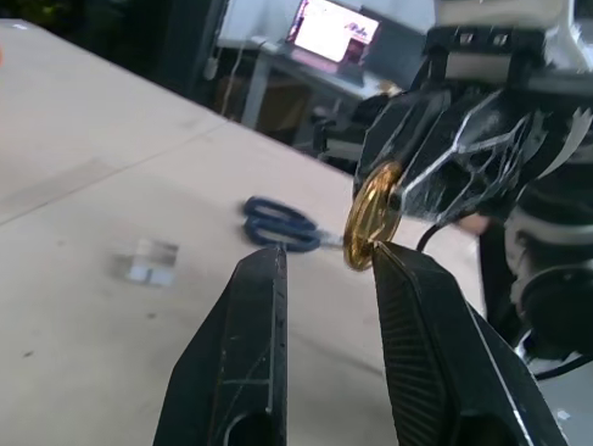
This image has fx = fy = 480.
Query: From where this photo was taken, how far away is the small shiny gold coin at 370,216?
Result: 10.3 centimetres
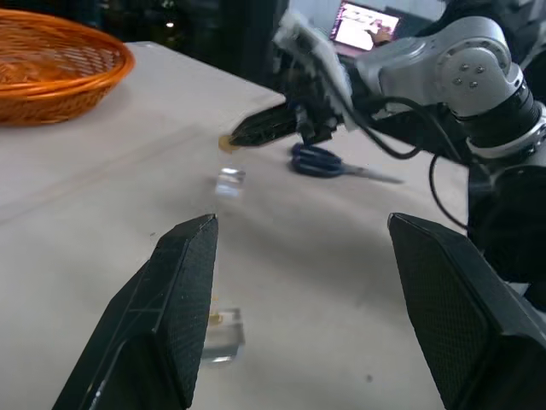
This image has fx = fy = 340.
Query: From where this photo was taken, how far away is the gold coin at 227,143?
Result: 35.8 centimetres
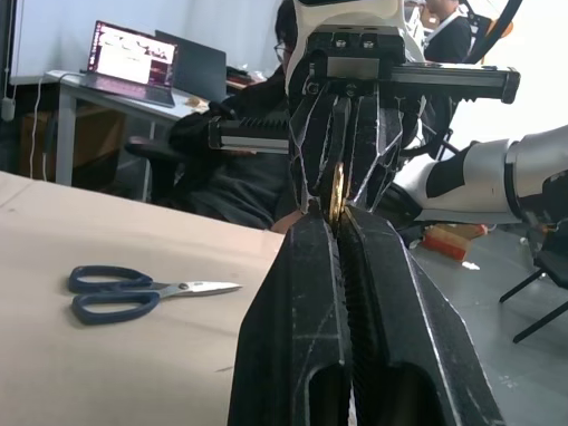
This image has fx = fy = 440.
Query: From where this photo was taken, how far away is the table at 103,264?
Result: 45.0 centimetres
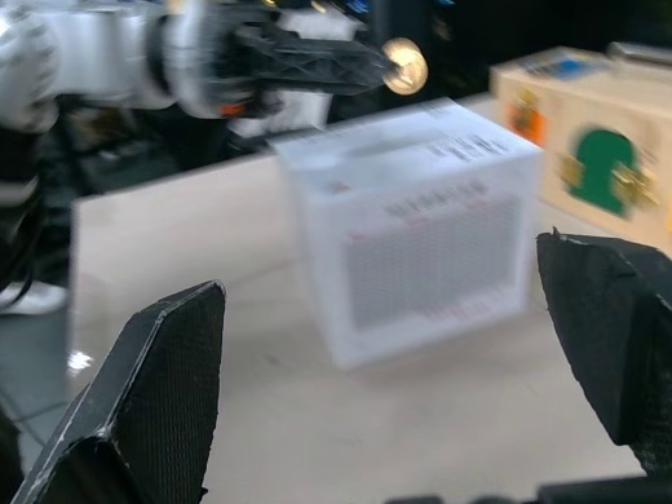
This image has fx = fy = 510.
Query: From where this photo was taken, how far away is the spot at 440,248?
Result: 34.6 centimetres
